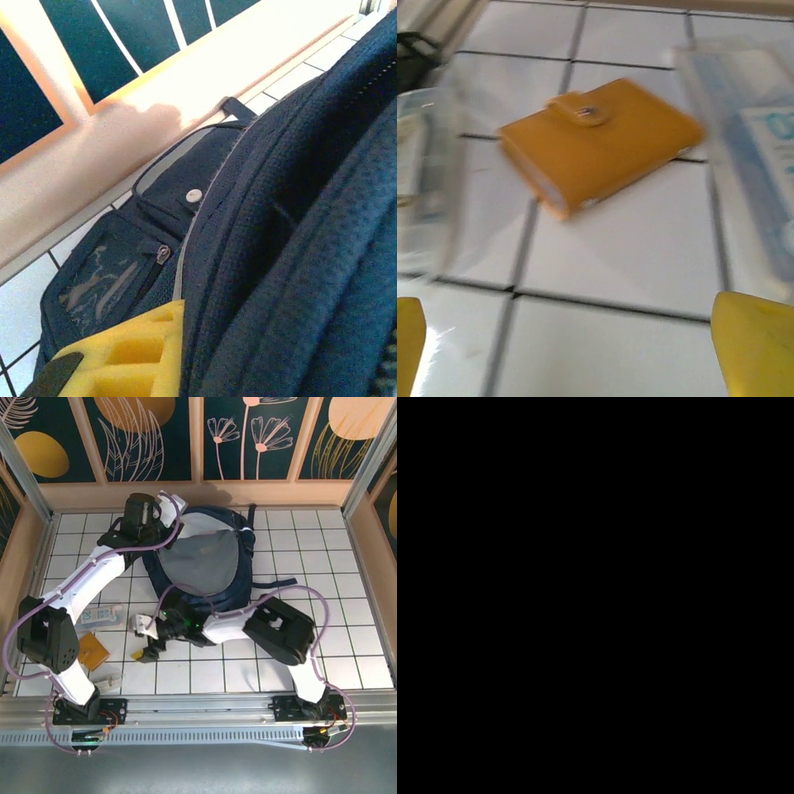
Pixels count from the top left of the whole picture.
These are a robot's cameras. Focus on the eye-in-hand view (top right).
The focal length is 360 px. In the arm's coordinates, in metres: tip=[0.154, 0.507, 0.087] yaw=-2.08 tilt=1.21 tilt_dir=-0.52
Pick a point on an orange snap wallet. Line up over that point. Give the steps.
Orange snap wallet: at (599, 140)
Spot straight below the gripper: (558, 385)
Error right in the image ≈ 0.024 m
Error up in the image ≈ 0.122 m
Image right, in the arm's axes = (cos(yaw), sin(yaw)) = (cos(-2.08), sin(-2.08)) = (-0.487, -0.873)
Image up, in the arm's axes = (-sin(yaw), cos(yaw)) = (0.873, -0.487)
Move = error right × image right + error up × image up = 0.024 × (-0.487, -0.873) + 0.122 × (0.873, -0.487) = (0.095, -0.080) m
Goal = tip + move = (0.154, 0.507) + (0.095, -0.080) = (0.249, 0.427) m
Distance to move = √(0.095² + (-0.080)²) = 0.124 m
Lined up before the move (within 0.02 m)? 0.124 ≥ 0.02, so no
